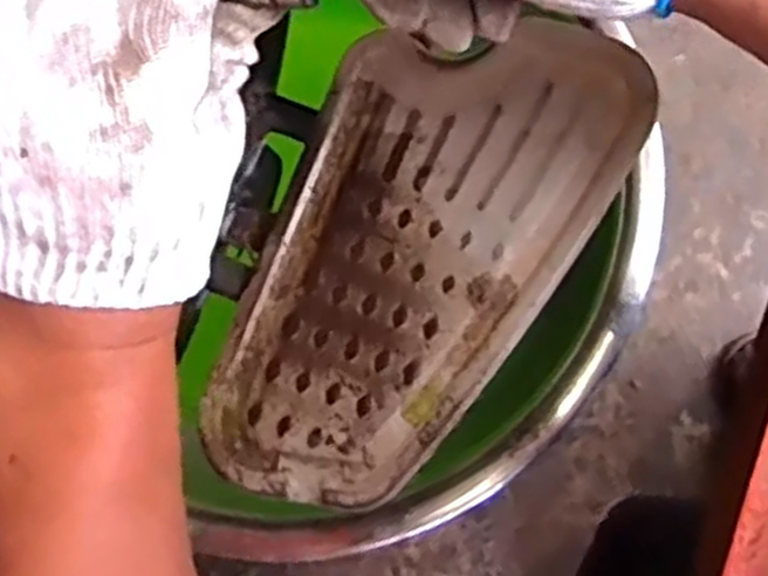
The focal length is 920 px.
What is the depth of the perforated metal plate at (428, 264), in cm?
52.0
